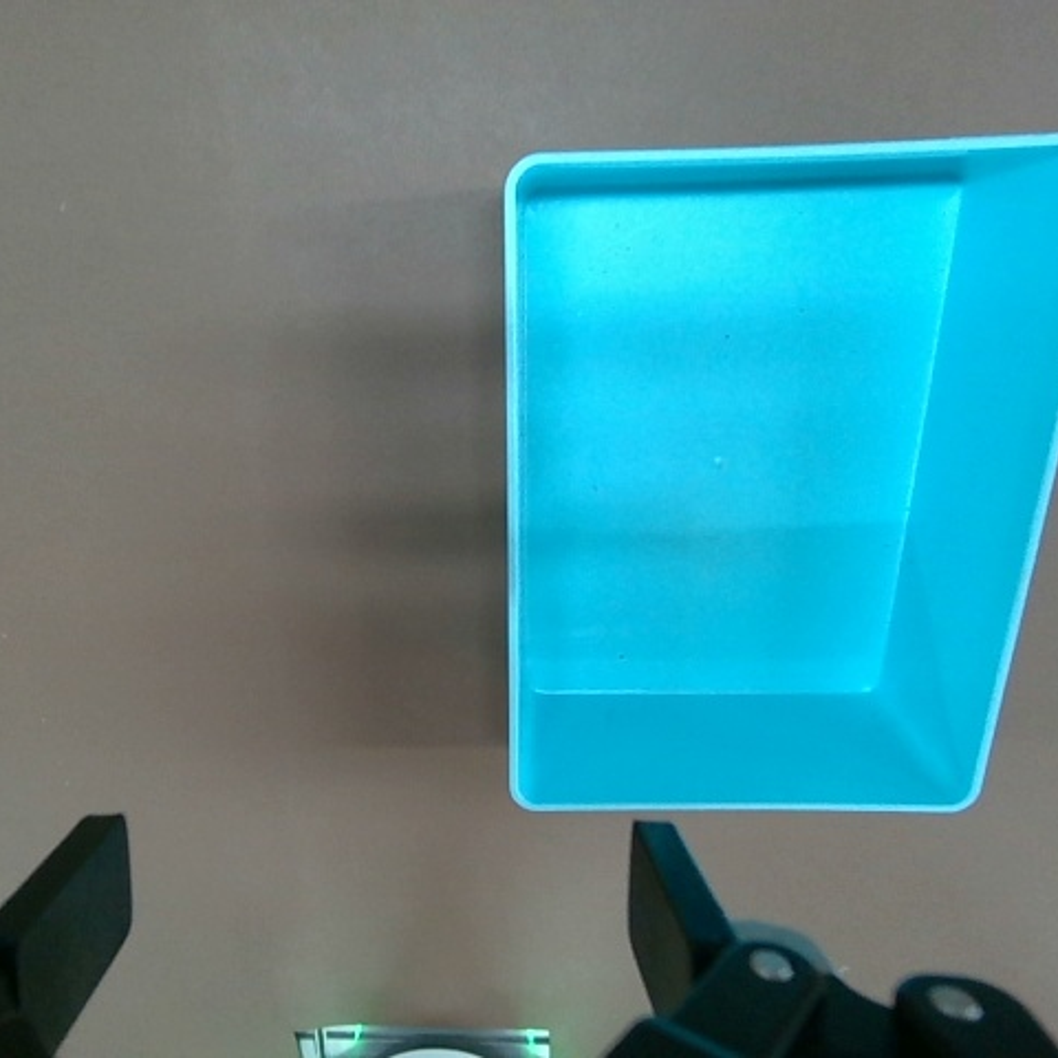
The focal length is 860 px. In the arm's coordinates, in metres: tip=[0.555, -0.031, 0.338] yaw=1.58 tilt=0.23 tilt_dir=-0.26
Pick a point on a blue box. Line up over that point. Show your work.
Blue box: at (794, 362)
Going straight down, the gripper lands at: (456, 438)
Error right in the picture: about 0.185 m
Error up in the picture: about 0.044 m
Picture right, in the arm's axes = (cos(yaw), sin(yaw)) = (cos(1.58), sin(1.58)) = (-0.009, 1.000)
Picture up, in the arm's axes = (-sin(yaw), cos(yaw)) = (-1.000, -0.009)
Move = error right * picture right + error up * picture up = 0.185 * (-0.009, 1.000) + 0.044 * (-1.000, -0.009) = (-0.046, 0.185) m
Target = tip + move = (0.555, -0.031) + (-0.046, 0.185) = (0.509, 0.154) m
Length of the move = sqrt((-0.046)^2 + 0.185^2) = 0.191 m
Lined up before the move (within 0.02 m)? 0.191 >= 0.02, so no
